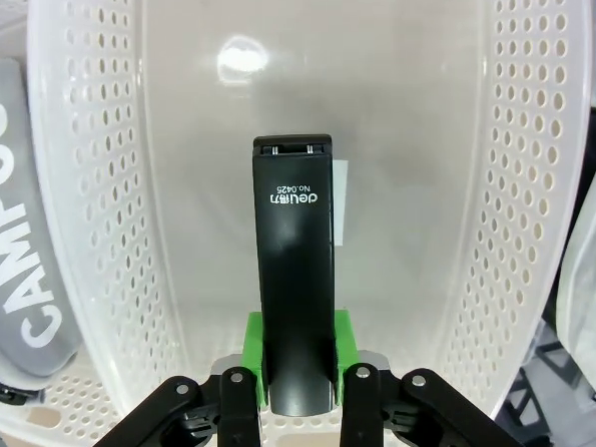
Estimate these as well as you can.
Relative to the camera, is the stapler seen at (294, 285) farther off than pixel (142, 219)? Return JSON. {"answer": false}
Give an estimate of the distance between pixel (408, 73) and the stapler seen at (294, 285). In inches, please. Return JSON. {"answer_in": 4.9}
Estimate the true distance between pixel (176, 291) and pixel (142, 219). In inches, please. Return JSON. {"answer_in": 2.1}
